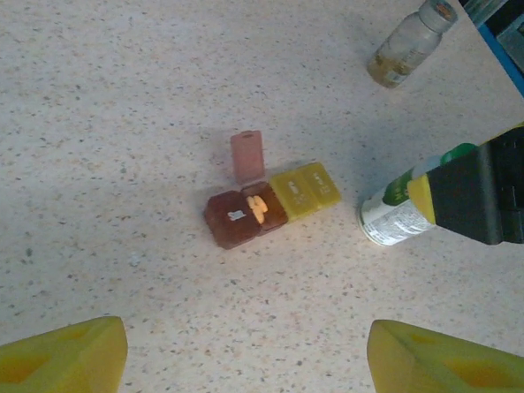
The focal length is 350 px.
Input: Which object is more distant from the gripper's fingertips, the green label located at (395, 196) or the cap located at (438, 15)?
a. the cap
b. the green label
Output: a.
Input: If the gripper's fingertips can go 40 inches, is the bottle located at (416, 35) close enough to reach in a straight line?
a. Yes
b. No
Output: a.
